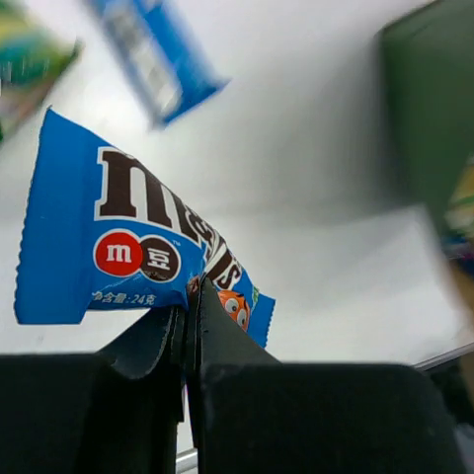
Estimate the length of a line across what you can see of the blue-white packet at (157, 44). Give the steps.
True span ≈ 5.1 cm
Edge pixels: (123, 65), (184, 30)
Span in pixels = √((184 − 123)² + (65 − 30)²) = 70 px
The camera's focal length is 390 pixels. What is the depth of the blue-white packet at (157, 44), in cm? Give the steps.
Distance from the camera = focal length × true span / span in pixels = 390 × 5.1 / 70 = 28.4 cm
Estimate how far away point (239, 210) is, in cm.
32.6
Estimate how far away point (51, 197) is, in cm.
10.7
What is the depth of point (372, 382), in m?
0.032
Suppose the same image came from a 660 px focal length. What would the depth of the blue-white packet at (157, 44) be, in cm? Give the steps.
Distance from the camera = focal length × true span / span in pixels = 660 × 5.1 / 70 = 48.1 cm
